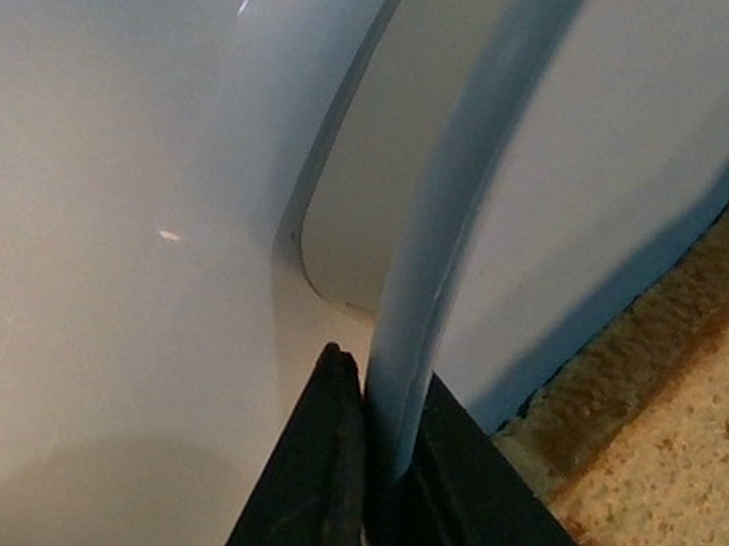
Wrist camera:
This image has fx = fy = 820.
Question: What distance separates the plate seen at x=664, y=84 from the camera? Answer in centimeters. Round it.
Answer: Roughly 13 centimeters.

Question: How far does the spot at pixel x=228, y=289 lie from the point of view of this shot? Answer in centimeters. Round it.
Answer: It's about 44 centimeters away.

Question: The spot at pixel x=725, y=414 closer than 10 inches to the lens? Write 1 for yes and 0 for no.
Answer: 1

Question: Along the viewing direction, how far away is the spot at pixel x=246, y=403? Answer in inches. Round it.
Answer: It's roughly 18 inches from the lens.

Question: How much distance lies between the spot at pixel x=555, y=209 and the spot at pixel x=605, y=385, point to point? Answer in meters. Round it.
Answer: It comes to 0.03 meters.

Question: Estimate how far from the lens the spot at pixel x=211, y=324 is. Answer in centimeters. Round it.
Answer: Around 43 centimeters.

